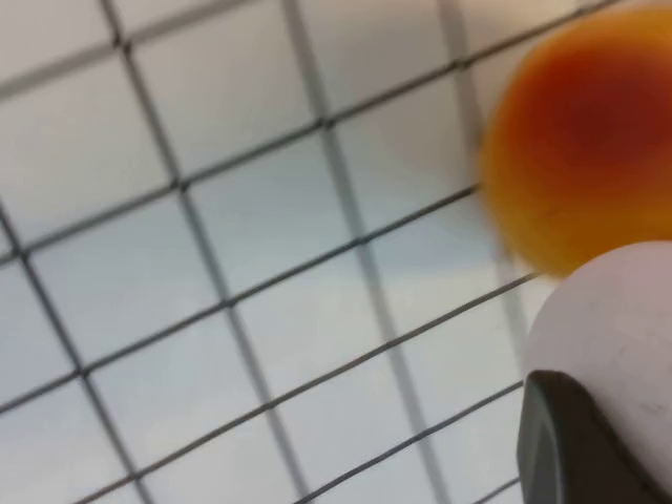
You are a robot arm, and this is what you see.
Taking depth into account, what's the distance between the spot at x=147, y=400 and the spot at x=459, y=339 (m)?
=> about 0.121 m
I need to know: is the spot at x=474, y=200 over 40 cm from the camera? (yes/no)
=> no
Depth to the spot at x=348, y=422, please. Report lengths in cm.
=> about 25.0 cm
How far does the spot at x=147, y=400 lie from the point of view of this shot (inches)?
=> about 9.1 in
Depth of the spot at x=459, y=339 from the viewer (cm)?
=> about 25.5 cm
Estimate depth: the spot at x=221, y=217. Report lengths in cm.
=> about 22.5 cm
